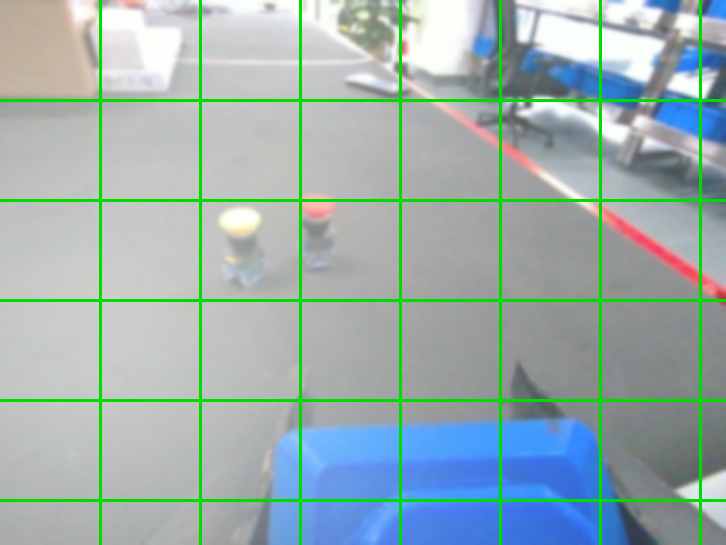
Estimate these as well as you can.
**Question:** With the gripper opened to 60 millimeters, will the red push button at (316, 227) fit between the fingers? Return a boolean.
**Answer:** True

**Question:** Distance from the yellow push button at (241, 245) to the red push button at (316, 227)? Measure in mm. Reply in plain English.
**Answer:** Around 82 millimeters, point to point.

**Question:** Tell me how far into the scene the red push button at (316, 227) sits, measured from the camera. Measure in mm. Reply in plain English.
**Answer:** That's 496 millimeters.

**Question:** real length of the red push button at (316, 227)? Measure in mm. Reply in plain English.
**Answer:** Maybe 85 millimeters.

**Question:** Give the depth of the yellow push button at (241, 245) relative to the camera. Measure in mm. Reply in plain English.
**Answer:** The camera is 461 millimeters from the yellow push button at (241, 245).

